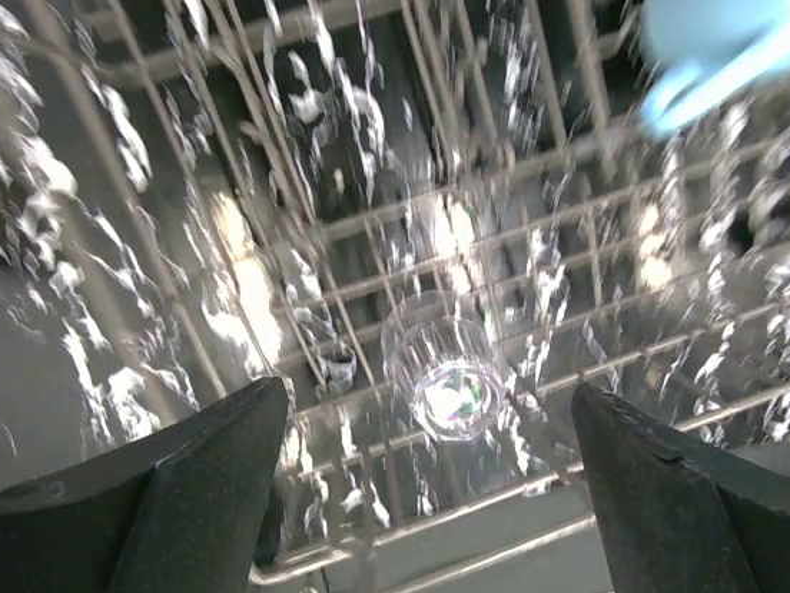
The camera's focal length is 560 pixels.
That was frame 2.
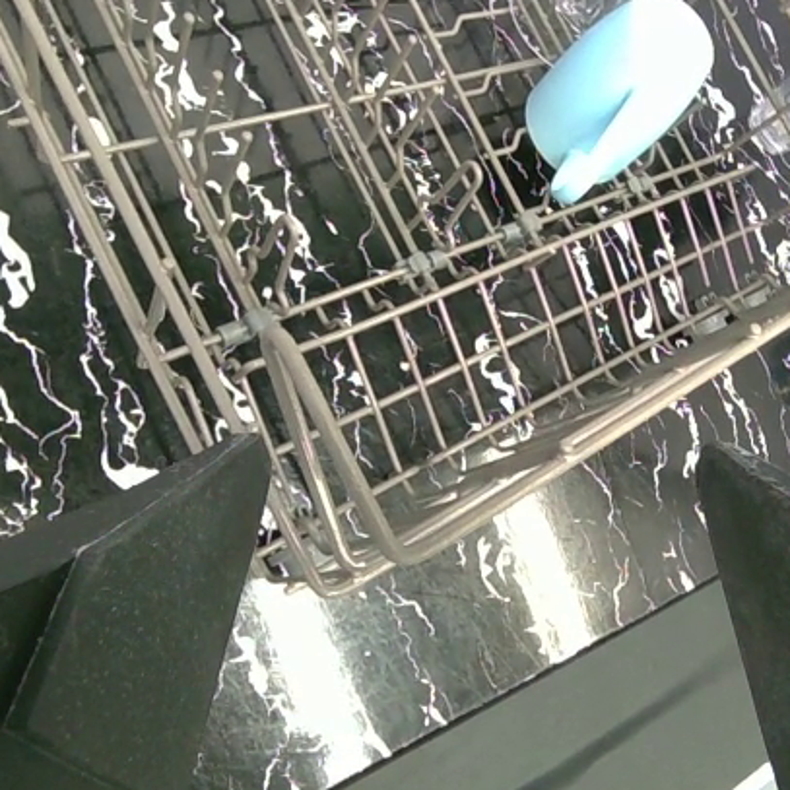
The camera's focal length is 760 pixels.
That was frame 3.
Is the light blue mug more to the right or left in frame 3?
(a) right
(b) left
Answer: a
